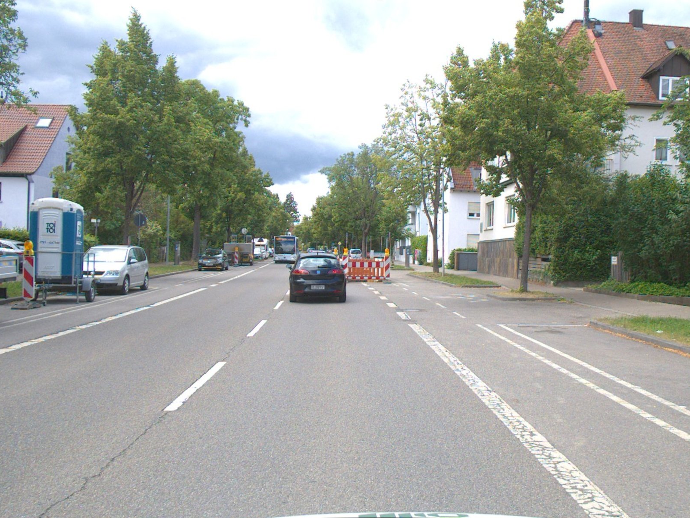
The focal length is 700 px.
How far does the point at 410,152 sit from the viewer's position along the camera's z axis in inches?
1601

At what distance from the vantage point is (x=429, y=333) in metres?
13.5

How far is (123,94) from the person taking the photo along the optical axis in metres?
33.7

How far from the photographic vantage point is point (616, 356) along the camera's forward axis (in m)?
10.5

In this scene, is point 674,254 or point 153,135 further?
point 153,135

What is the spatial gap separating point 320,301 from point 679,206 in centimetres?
1055

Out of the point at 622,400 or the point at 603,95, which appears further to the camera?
the point at 603,95

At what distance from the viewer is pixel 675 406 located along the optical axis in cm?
700

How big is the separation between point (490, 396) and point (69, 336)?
27.0 feet

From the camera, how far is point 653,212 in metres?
23.0

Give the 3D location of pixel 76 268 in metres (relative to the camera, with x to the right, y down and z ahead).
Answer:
(-7.45, 0.24, 19.74)

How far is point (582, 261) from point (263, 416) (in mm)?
26086

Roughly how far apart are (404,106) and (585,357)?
32.8 meters

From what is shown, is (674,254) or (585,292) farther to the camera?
(585,292)

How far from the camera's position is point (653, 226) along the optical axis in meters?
22.3

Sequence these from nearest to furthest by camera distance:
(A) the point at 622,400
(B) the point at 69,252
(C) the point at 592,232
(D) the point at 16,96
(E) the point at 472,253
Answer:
(A) the point at 622,400 < (B) the point at 69,252 < (D) the point at 16,96 < (C) the point at 592,232 < (E) the point at 472,253

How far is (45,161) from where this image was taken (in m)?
55.7

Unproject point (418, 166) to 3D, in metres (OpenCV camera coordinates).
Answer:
(4.30, -5.16, 40.70)

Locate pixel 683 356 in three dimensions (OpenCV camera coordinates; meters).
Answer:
(5.22, 1.43, 10.50)

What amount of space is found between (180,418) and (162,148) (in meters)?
29.1

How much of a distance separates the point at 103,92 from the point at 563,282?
22.3m

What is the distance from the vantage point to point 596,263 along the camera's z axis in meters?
30.5

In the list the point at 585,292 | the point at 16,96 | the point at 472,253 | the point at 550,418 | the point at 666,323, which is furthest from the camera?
the point at 472,253
